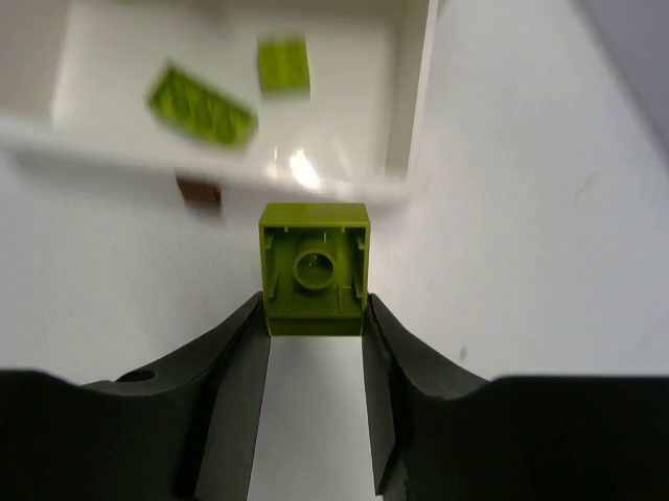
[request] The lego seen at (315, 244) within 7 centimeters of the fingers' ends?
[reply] Yes.
